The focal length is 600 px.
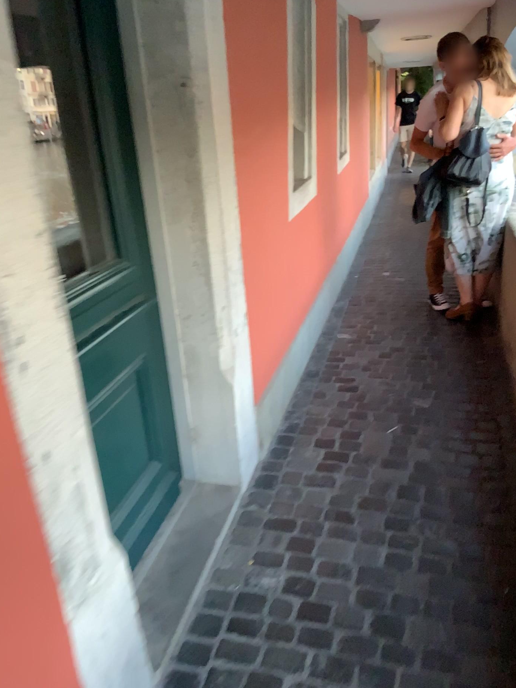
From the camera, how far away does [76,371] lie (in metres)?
1.18

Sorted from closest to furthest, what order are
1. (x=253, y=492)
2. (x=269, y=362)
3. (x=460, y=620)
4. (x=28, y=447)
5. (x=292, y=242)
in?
(x=28, y=447), (x=460, y=620), (x=253, y=492), (x=269, y=362), (x=292, y=242)

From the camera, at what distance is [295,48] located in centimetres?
294

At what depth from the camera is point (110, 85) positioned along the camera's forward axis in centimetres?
178

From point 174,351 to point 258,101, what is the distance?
40.9 inches

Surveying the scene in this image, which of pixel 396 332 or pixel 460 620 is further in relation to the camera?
pixel 396 332

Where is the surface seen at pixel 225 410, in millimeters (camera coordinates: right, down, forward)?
(-119, 243, 2192)

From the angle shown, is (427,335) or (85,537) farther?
(427,335)

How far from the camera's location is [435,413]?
278cm

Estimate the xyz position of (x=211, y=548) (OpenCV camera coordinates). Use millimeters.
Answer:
(-154, 673, 1991)

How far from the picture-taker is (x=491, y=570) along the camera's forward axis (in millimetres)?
1843

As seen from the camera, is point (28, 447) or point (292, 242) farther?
point (292, 242)

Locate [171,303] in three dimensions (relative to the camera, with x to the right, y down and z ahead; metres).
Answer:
(-0.30, -0.14, 2.07)

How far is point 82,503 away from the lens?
3.91 ft

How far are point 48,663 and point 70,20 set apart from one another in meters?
1.57

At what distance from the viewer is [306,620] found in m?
1.70

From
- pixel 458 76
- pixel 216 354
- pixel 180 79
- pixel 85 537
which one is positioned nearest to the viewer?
pixel 85 537

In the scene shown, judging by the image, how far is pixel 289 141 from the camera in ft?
9.46

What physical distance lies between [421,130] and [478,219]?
64 centimetres

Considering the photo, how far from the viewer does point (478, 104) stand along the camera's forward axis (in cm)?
349

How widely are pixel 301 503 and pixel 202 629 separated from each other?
65cm

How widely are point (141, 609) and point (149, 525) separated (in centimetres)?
32

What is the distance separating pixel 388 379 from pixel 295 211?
1.01 meters
